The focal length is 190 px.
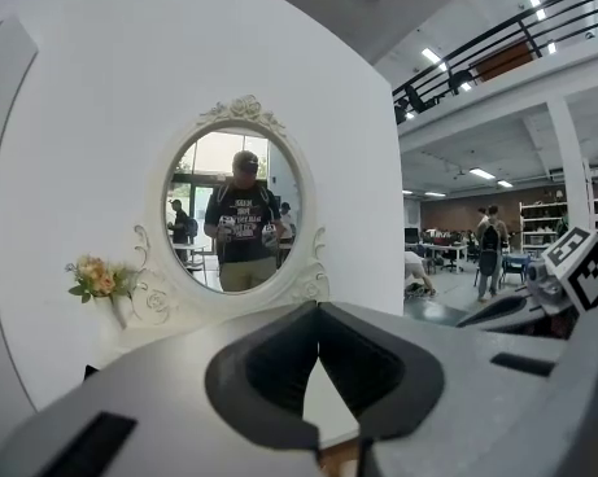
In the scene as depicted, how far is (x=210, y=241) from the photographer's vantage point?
0.596 meters

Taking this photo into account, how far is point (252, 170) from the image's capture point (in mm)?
620

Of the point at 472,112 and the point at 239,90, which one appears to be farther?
the point at 472,112

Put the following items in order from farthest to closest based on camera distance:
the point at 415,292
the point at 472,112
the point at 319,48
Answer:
the point at 415,292 > the point at 472,112 > the point at 319,48

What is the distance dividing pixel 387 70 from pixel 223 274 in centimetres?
566.7

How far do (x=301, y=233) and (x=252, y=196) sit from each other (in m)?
0.213

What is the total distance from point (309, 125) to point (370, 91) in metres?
0.477

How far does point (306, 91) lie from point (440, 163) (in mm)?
3985

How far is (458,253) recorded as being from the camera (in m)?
4.126

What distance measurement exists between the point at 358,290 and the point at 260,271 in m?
0.420

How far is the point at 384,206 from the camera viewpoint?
846mm

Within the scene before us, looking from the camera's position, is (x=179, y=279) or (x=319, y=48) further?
(x=319, y=48)

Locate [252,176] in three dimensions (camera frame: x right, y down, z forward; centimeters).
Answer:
(-15.8, -20.3, 62.4)

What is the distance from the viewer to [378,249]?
84.1 centimetres

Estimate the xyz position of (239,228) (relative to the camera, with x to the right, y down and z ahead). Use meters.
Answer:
(-0.195, -0.029, 0.629)

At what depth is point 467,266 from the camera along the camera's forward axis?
4208mm

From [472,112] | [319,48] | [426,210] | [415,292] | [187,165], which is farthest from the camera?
[426,210]

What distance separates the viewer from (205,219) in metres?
0.583

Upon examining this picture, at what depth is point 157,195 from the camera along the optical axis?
0.495 m

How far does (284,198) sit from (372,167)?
0.446m

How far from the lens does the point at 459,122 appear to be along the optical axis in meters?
1.815

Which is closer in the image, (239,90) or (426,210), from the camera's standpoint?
(239,90)

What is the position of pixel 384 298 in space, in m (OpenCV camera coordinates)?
(0.399, 0.295, 0.877)
